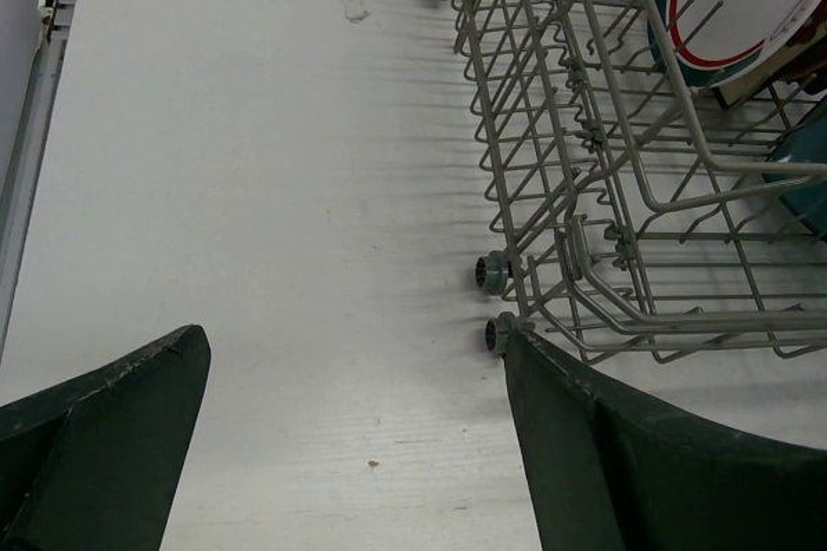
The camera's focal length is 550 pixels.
Question: Which side of the fingers is the dish rack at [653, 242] on, and how far over? I need it in inches. Round it. Leave out the unit. Count left as positive.
Answer: -10

Question: Compute the distance along the gripper's forward axis from the finger tips to the dish rack. I need it in inches. Round it. Leave out the unit.
Answer: 10

